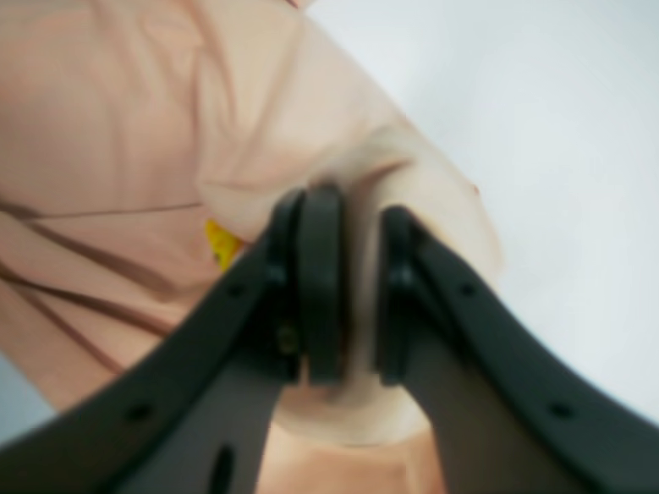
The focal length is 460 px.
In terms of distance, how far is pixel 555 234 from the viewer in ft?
1.088

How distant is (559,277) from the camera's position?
12.64 inches

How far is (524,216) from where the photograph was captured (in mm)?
333

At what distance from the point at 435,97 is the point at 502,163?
0.072m

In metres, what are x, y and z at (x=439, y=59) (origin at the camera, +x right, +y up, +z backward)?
(0.088, 0.149, -0.364)

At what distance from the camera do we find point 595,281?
32.3 centimetres

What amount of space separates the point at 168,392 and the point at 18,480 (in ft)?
0.060

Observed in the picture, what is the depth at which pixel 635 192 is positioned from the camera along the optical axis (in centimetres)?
35.1

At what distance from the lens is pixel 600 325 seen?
0.310 meters

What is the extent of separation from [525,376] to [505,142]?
32.4 cm

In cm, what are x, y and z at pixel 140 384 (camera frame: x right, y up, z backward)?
(-2.5, -1.9, -6.4)

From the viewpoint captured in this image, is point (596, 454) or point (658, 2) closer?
point (596, 454)

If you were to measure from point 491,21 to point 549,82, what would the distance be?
71 millimetres

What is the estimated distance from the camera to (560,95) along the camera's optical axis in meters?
0.371

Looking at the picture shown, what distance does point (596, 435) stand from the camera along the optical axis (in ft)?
0.172

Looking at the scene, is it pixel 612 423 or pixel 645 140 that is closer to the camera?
pixel 612 423

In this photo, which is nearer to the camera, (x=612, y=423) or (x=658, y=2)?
(x=612, y=423)

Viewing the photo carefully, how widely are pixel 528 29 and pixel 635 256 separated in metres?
0.209

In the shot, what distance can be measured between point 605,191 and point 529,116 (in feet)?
0.271

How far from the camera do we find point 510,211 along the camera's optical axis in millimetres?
333

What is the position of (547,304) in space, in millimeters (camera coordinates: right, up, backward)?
(151, -39, -312)
